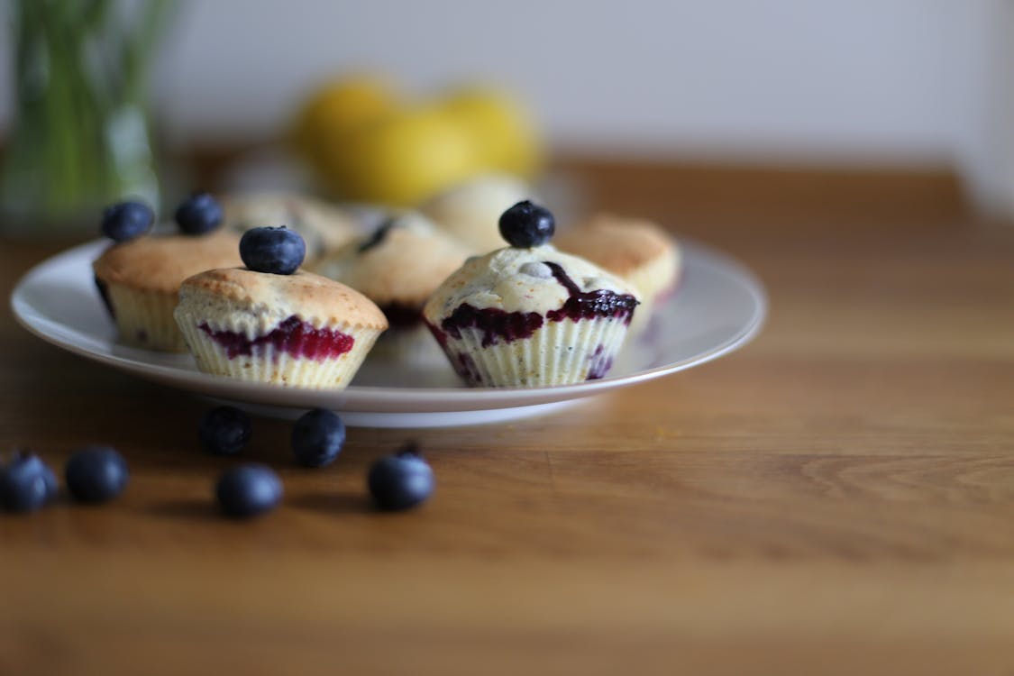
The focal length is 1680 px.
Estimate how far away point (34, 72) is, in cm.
69.6
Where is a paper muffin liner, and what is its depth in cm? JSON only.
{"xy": [270, 352], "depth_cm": 48.6}
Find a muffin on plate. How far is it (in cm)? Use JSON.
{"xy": [530, 311], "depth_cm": 49.5}
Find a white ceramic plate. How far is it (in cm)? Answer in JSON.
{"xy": [396, 388], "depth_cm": 50.1}
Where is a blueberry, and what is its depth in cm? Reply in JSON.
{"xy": [249, 490], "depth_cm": 44.0}
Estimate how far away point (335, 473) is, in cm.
47.1
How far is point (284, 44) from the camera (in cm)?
93.7
